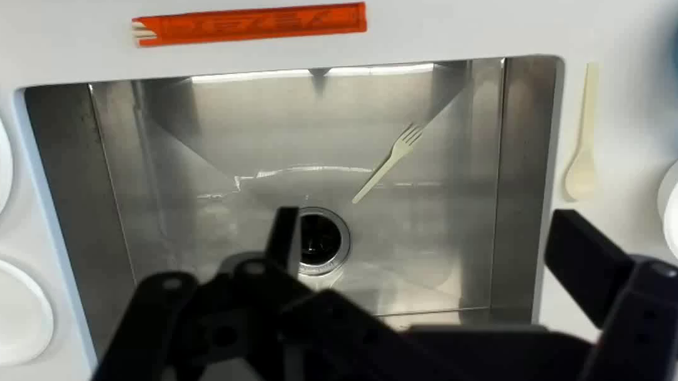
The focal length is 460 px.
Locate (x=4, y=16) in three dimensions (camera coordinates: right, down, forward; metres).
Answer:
(-0.315, -0.164, 0.431)

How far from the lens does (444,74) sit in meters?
0.63

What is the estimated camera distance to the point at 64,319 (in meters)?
0.56

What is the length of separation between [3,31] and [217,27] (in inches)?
7.99

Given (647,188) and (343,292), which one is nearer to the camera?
(647,188)

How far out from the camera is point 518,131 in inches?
23.96

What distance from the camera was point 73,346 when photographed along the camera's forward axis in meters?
0.57

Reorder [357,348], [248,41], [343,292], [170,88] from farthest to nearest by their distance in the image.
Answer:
[343,292] → [170,88] → [248,41] → [357,348]

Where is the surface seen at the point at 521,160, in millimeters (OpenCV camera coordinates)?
(237, -39, 601)

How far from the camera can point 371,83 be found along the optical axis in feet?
2.07

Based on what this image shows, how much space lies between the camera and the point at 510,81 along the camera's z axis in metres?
0.63

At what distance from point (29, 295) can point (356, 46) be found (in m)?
0.47

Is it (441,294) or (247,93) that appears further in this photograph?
(441,294)

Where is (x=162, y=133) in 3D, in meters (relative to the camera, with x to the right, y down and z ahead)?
(-0.247, -0.080, 0.643)

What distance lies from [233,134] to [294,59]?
0.741ft

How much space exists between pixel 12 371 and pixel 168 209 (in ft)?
0.90

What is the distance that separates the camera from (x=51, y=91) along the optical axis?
0.51m

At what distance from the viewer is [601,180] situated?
50.9 cm

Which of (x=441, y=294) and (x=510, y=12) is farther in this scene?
(x=441, y=294)

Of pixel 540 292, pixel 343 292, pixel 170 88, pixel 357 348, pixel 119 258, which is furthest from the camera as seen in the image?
pixel 343 292

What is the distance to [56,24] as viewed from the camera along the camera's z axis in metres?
0.43

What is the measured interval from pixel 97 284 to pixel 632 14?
688 mm

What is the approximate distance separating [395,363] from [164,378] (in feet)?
0.13
